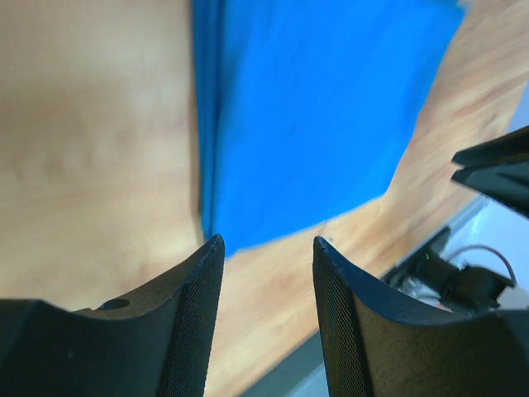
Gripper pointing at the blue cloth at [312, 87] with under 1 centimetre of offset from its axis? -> no
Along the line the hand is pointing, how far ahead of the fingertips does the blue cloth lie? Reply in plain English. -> The remaining forward travel before the fingers are even with the blue cloth is 13.3 centimetres.
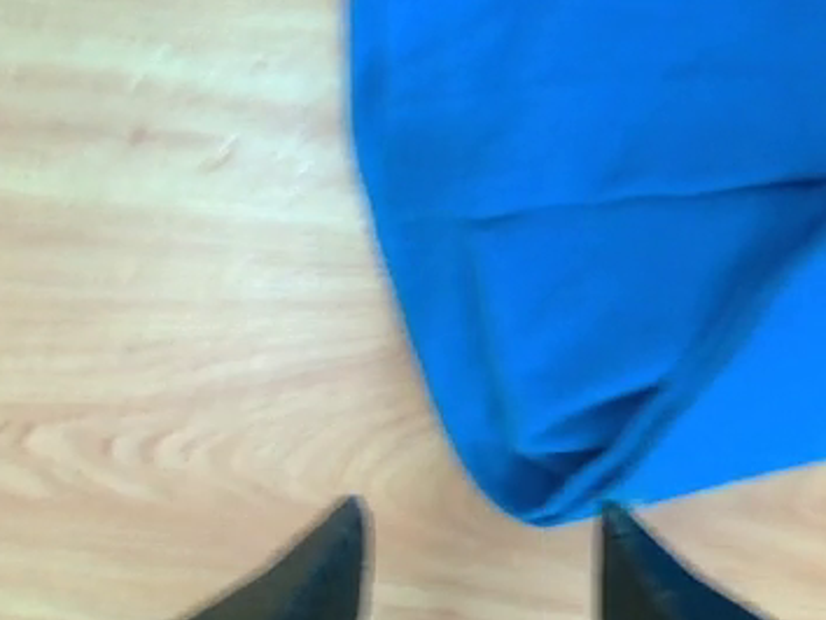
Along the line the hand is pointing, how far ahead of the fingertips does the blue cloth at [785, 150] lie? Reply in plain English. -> The remaining forward travel before the fingers are even with the blue cloth is 10.1 centimetres.
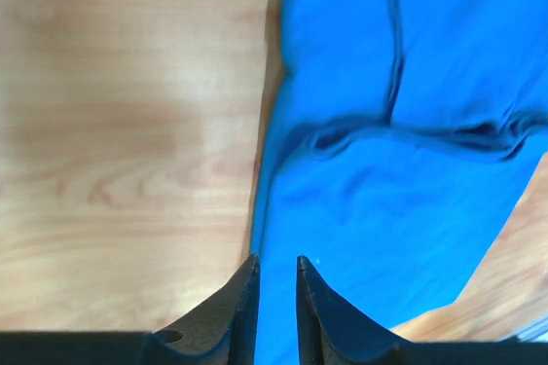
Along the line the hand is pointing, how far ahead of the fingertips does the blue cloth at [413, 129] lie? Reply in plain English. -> The remaining forward travel before the fingers are even with the blue cloth is 9.0 centimetres.
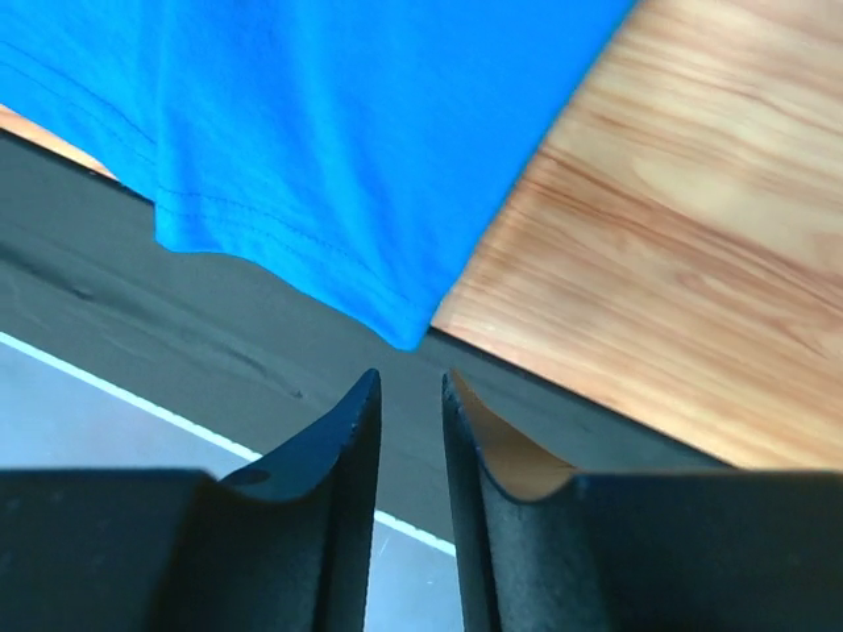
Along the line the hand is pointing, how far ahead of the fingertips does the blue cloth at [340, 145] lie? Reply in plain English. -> The remaining forward travel before the fingers are even with the blue cloth is 4.0 centimetres.
